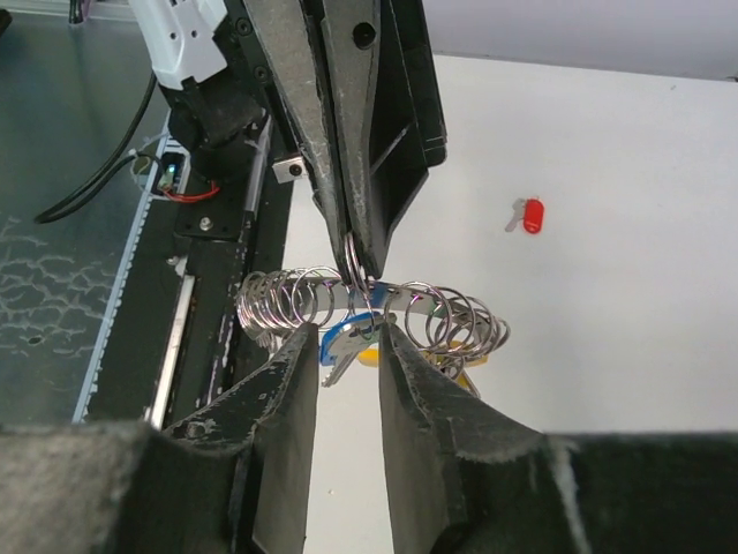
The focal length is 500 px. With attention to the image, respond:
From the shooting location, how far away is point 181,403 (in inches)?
17.88

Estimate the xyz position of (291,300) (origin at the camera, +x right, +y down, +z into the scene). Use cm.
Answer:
(-2.8, 0.8, 17.4)

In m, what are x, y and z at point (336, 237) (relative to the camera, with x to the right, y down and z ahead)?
(-0.010, -0.012, 0.155)

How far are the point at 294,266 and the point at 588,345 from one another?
1.048 feet

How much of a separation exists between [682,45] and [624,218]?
366 millimetres

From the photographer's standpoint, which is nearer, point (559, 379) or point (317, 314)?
point (317, 314)

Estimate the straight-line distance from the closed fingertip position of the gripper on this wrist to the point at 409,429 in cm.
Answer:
7.6

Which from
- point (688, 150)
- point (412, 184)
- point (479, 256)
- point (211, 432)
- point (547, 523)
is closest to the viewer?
point (547, 523)

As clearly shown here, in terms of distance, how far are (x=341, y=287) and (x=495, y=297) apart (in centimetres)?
39.9

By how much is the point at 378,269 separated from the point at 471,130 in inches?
21.36

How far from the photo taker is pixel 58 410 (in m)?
0.440

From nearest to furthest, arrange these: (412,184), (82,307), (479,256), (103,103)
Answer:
(412,184), (82,307), (479,256), (103,103)

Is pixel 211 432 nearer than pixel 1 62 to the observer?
Yes

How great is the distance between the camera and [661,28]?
738 mm

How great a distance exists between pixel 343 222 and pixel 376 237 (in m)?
0.012

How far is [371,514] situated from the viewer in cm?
42.8

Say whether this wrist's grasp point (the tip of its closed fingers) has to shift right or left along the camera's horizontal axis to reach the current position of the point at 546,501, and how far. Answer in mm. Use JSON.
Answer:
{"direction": "right", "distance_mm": 18}

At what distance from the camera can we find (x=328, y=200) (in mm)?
158

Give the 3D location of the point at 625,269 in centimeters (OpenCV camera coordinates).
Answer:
(29.0, -0.9, 56.8)

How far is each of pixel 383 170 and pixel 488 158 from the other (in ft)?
1.546

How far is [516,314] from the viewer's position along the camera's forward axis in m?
0.530

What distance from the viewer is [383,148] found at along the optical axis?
0.612ft

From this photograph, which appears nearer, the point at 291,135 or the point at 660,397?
the point at 291,135

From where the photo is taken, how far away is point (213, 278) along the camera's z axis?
517mm

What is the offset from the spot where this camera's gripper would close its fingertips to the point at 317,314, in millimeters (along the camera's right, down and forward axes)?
(-12, -4, 25)

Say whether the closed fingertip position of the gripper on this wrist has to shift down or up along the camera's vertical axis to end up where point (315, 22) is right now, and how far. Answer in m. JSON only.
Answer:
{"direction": "up", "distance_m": 0.106}

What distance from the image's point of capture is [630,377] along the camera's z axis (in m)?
0.507
